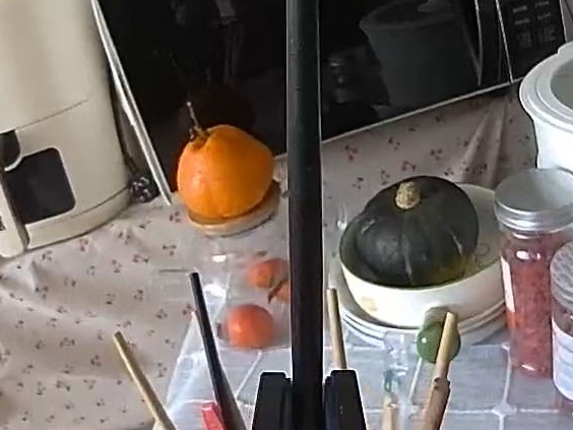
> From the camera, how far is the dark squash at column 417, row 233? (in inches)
The range from the camera to the dark squash at column 417, row 233 is 18.5 in.
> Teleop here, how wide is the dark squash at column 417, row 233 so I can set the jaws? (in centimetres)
To grasp the dark squash at column 417, row 233, the gripper must open about 10.7 cm.
